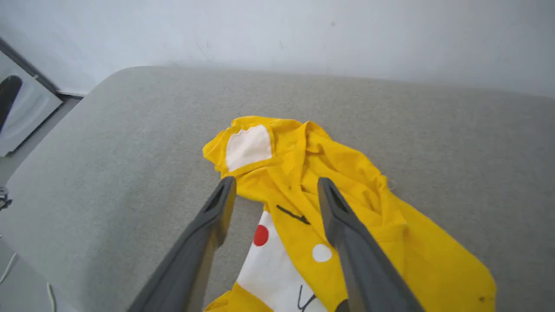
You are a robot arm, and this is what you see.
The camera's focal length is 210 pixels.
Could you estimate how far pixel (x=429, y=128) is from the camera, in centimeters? around 29.1 cm
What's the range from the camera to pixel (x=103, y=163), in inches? around 14.6 in
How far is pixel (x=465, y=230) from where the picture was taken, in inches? around 8.3 in
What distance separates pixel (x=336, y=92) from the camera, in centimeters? around 37.0 cm
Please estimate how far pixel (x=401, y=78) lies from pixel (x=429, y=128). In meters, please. around 0.208 m
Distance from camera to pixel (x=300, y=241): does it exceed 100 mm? yes
